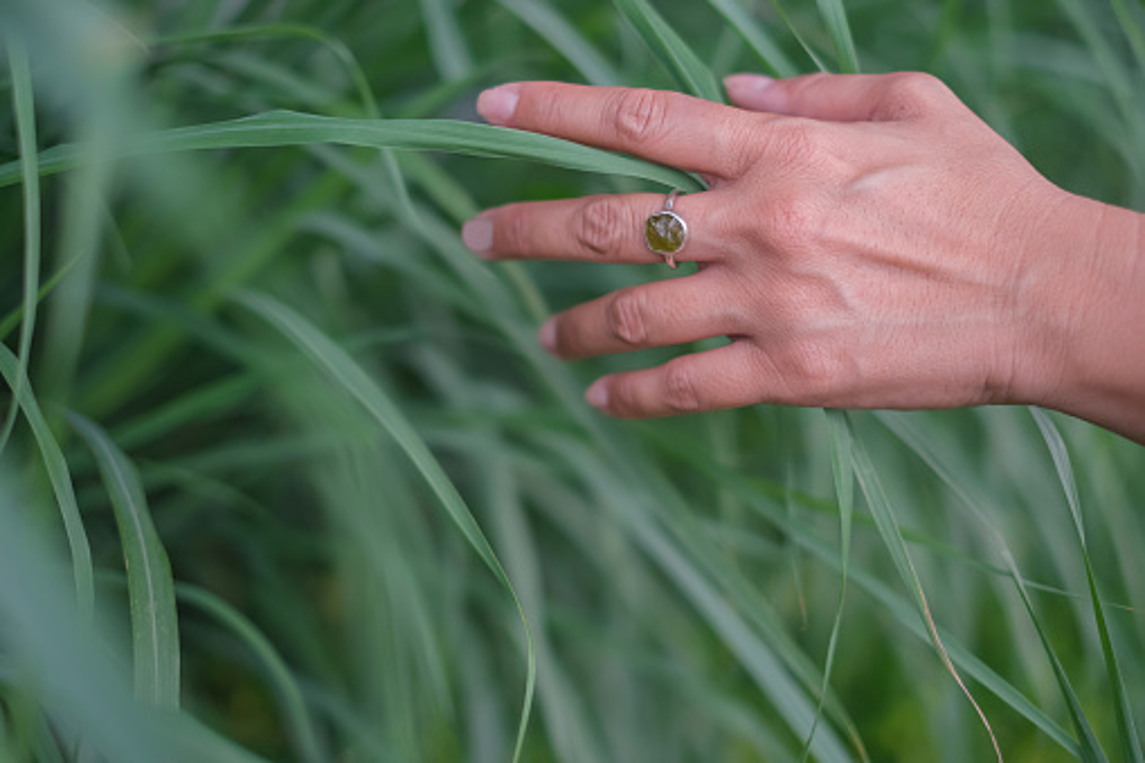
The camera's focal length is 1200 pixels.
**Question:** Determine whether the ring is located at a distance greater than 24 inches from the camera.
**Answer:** No.

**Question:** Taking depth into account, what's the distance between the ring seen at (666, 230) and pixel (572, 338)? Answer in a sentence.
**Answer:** The actual distance between the ring seen at (666, 230) and pixel (572, 338) is close to 2 inches.

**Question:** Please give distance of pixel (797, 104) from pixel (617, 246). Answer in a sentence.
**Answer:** A string stretched from pixel (797, 104) to pixel (617, 246) would measure 3 inches.

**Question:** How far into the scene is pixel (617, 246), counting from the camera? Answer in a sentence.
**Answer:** The camera's distance to pixel (617, 246) comes out to 13 inches.

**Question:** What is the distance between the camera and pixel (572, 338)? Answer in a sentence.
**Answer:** Pixel (572, 338) appears at a camera distance of 14 inches.

